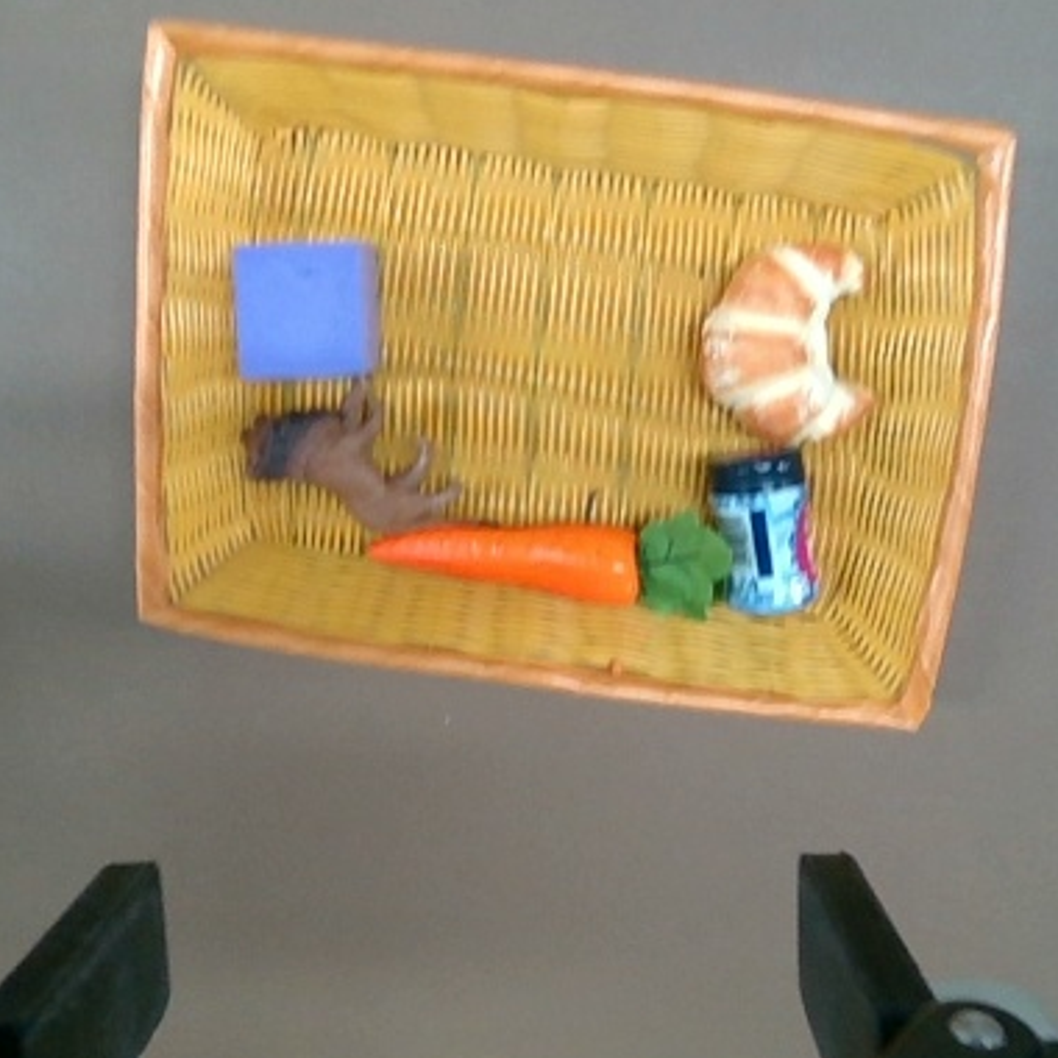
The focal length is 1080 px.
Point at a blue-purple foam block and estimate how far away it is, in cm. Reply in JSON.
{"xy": [307, 296], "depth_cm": 50.0}
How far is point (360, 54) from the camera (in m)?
0.474
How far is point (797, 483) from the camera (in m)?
0.534
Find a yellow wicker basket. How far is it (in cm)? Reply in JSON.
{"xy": [561, 218], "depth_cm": 54.7}
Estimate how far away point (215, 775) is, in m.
0.609
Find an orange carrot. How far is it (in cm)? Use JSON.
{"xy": [580, 561], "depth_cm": 55.1}
